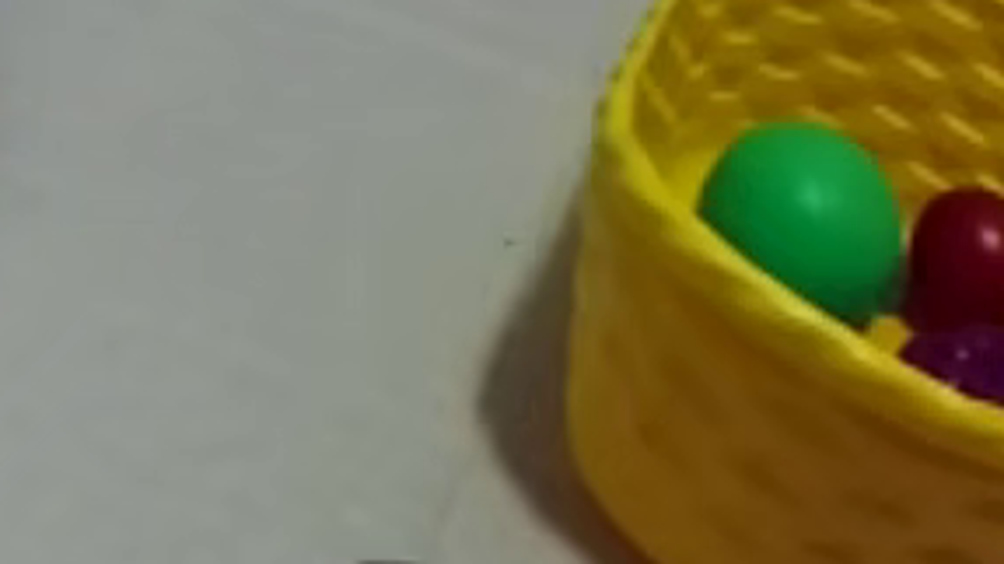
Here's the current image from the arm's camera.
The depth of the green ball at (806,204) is 37.9 cm.
